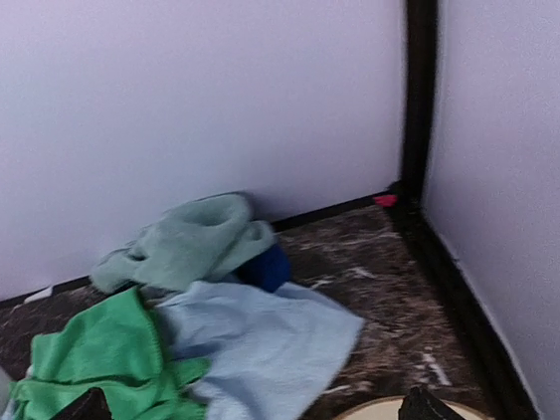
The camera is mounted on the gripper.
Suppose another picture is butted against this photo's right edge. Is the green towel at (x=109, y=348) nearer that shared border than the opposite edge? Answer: no
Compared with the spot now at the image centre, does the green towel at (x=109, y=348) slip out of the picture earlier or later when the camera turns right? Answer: earlier
